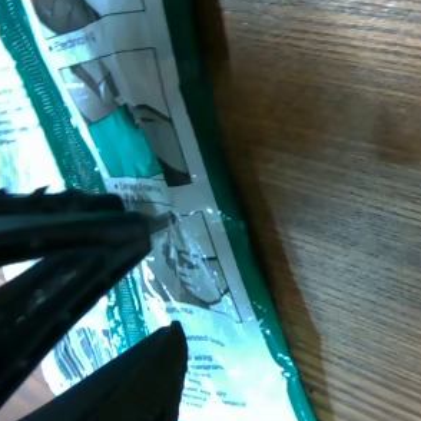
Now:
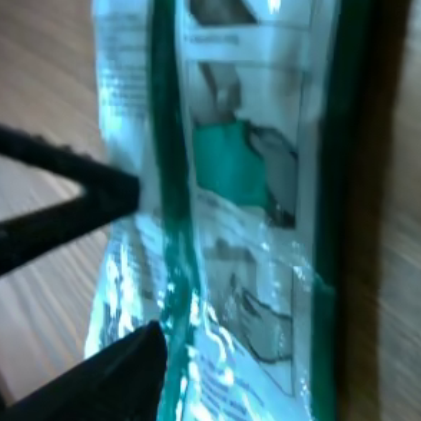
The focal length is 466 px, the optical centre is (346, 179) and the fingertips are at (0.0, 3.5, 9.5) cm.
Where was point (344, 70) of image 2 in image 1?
[182, 38]
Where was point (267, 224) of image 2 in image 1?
[169, 185]
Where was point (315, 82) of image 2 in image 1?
[164, 54]
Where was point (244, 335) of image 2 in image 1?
[187, 292]
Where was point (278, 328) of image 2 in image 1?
[212, 271]
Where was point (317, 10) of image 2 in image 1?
out of view
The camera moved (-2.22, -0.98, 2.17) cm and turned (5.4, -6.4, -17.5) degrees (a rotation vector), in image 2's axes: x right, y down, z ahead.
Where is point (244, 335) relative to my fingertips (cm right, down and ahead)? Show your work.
In image 1: (187, 292)
Lens distortion: small
With the camera's turn undone = (187, 292) rotated by (-5.4, 6.4, 17.5) degrees = (207, 289)
Shift in y = 289 - 335 = -46 px
Pixels from centre = 289 - 179 = 110 px
Depth = (focal length * move down - pixels from centre * move ahead) / shift = (466 * (-0.98) - 110 * 2.17) / (-46) = (-456.68 - 238.7) / (-46) = -695.38 / (-46) = 15.1 cm
Right of the camera = (x - centre x) * depth / focal length = (244 - 346) * 15.1 / 466 = -3.3 cm
Down from the camera = (y - centre y) * depth / focal length = (335 - 179) * 15.1 / 466 = 5.1 cm
From the fingertips = (right, down, depth) - fingertips = (-3.3, 5.1, 15.1) - (0.0, 3.5, 9.5) = (-3.3, 1.6, 5.6) cm
Would the fingertips close on that exact spot? no
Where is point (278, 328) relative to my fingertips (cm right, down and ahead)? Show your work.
In image 1: (212, 271)
Lens distortion: small
With the camera's turn undone = (212, 271) rotated by (-5.4, 6.4, 17.5) degrees = (237, 277)
Shift in y = 277 - 328 = -51 px
Pixels from centre = 277 - 179 = 98 px
Depth = (focal length * move down - pixels from centre * move ahead) / shift = (466 * (-0.98) - 98 * 2.17) / (-51) = (-456.68 - 212.66) / (-51) = -669.34 / (-51) = 13.1 cm
Right of the camera = (x - centre x) * depth / focal length = (278 - 346) * 13.1 / 466 = -1.9 cm
Down from the camera = (y - centre y) * depth / focal length = (328 - 179) * 13.1 / 466 = 4.2 cm
From the fingertips = (right, down, depth) - fingertips = (-1.9, 4.2, 13.1) - (0.0, 3.5, 9.5) = (-1.9, 0.7, 3.6) cm
Would the fingertips close on that exact spot? no
